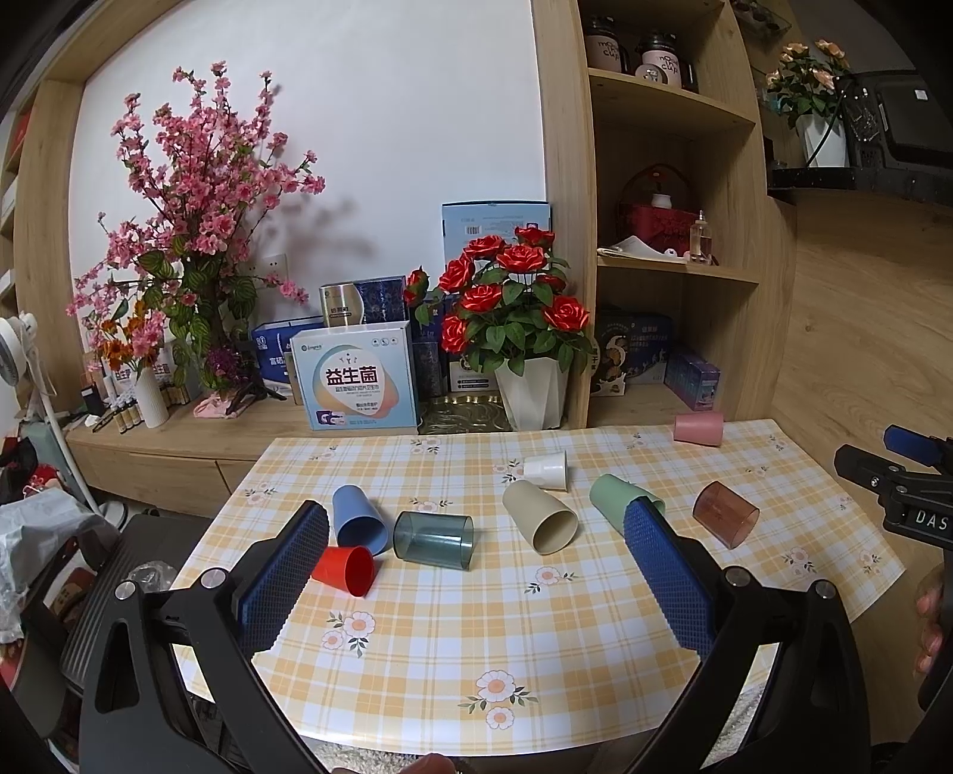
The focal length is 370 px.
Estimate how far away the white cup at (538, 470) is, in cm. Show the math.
Actual size: about 6.8 cm
Edges: (523, 471), (566, 470)
Apparent size = sqrt((566 - 523)^2 + (471 - 470)^2) = 43 px
Depth = focal length * actual size / apparent size = 370 * 6.8 / 43 = 58.5 cm
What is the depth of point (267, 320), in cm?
102.2
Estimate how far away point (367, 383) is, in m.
0.79
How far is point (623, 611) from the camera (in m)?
0.35
